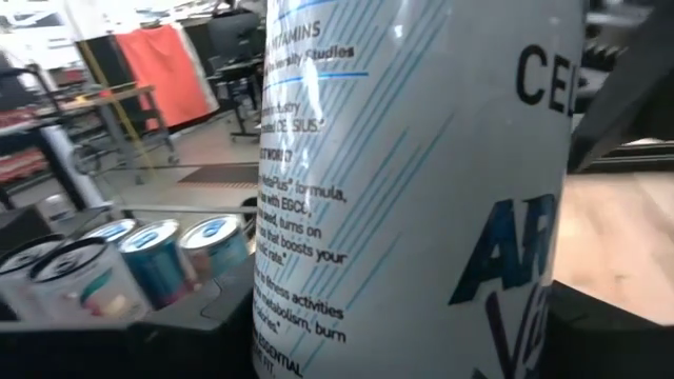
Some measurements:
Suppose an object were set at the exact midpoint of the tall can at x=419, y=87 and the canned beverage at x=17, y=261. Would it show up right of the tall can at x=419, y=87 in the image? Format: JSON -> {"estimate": "no"}
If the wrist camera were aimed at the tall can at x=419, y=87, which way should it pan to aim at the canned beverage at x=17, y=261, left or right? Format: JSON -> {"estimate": "left"}
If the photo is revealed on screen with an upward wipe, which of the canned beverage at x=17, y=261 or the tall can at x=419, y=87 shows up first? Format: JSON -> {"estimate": "the canned beverage"}
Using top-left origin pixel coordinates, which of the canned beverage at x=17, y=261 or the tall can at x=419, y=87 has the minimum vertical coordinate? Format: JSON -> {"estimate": "the tall can"}
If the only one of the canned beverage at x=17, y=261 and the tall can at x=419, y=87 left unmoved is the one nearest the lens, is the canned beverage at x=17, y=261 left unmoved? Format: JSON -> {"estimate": "no"}
